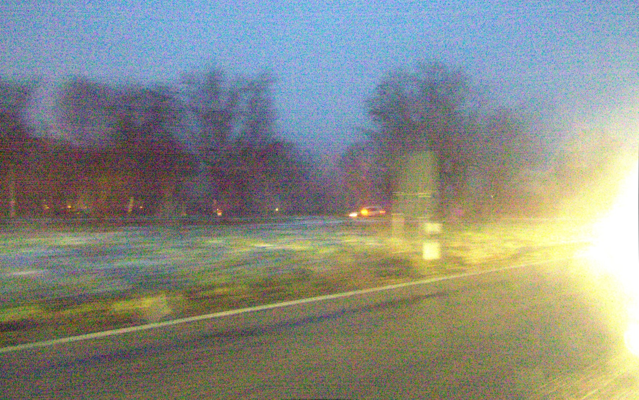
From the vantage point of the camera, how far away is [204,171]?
791 inches

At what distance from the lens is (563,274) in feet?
22.5

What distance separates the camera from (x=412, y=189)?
9216 millimetres

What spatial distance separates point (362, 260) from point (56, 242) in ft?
26.5

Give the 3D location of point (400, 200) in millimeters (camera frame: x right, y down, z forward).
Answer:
(2313, -54, 9586)

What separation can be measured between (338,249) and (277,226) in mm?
7729

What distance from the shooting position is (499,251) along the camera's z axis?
906 cm

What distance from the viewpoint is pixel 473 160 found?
835 inches

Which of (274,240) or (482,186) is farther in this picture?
(482,186)

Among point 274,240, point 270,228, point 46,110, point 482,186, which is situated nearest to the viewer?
point 274,240

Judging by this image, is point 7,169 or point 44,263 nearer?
point 44,263

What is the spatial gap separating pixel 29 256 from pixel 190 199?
55.8 m

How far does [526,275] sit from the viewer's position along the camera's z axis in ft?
22.1

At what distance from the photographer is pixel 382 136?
52.0 ft

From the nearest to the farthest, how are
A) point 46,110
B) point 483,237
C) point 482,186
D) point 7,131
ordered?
point 483,237
point 7,131
point 46,110
point 482,186

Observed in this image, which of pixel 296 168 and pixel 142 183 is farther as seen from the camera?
pixel 296 168

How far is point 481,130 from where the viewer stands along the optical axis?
19074mm

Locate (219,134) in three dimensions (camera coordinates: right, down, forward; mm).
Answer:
(-5220, -3317, 16746)

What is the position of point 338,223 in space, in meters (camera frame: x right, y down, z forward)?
(0.89, 1.10, 17.93)

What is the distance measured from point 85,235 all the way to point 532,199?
49145 millimetres

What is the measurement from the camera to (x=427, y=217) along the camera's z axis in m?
7.57

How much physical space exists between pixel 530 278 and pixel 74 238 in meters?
12.0

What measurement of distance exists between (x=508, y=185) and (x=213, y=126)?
22.7 m
